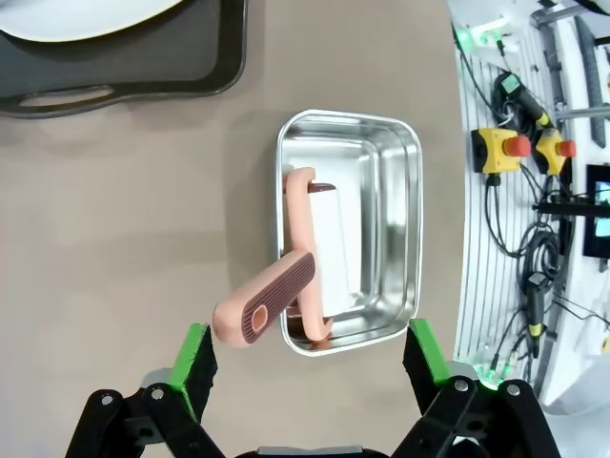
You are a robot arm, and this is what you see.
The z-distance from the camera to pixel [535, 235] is 0.659 m.
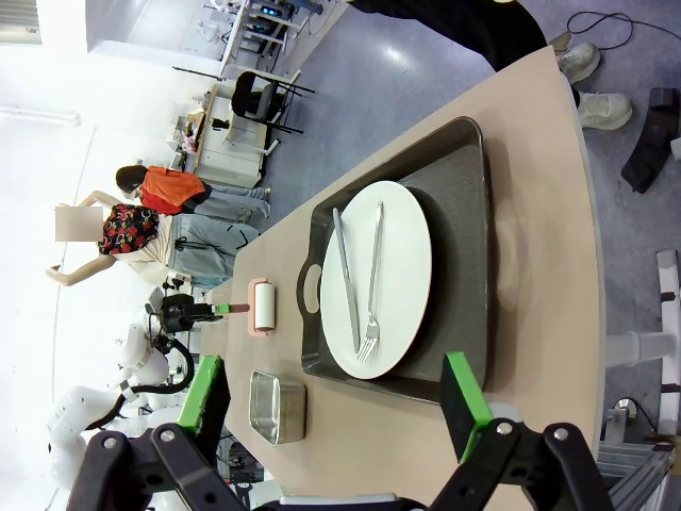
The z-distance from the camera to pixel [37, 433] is 2.836 m.
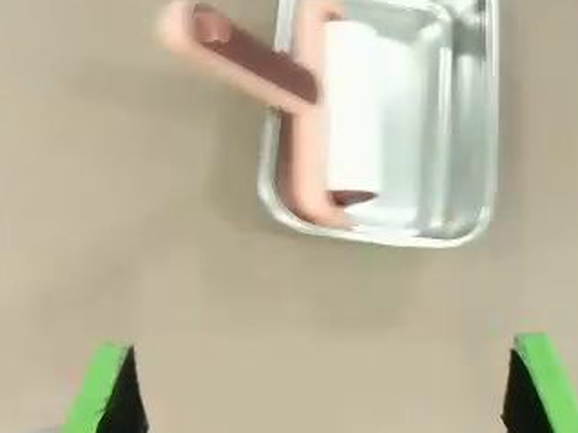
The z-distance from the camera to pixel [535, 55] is 0.432 m.
